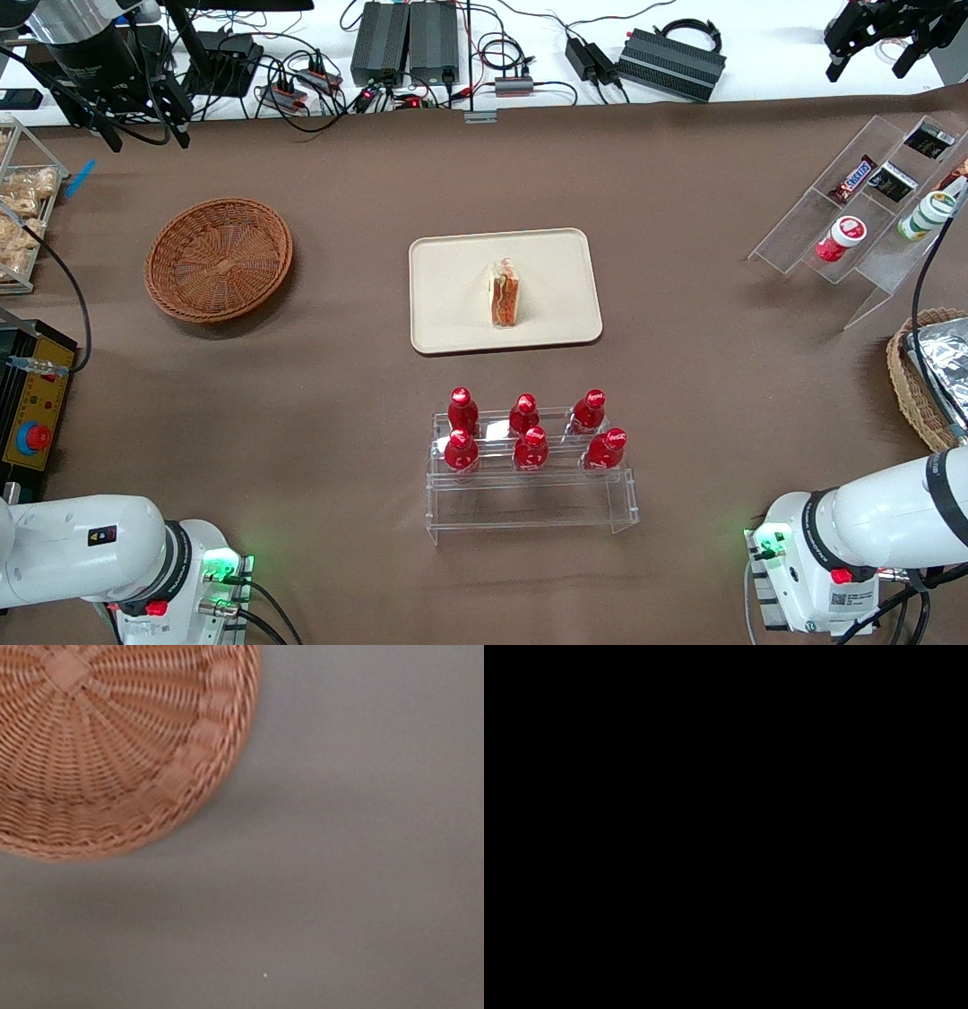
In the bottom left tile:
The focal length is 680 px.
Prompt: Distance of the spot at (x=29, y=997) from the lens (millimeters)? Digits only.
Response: 620

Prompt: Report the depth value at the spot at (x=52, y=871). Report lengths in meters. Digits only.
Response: 0.587

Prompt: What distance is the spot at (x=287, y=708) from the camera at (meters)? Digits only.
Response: 0.562

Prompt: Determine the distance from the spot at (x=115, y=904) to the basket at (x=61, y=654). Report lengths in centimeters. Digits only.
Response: 22.1

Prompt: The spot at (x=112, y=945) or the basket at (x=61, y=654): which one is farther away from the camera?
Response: spot at (x=112, y=945)

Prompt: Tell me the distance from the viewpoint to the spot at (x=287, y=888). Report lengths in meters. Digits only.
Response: 0.607

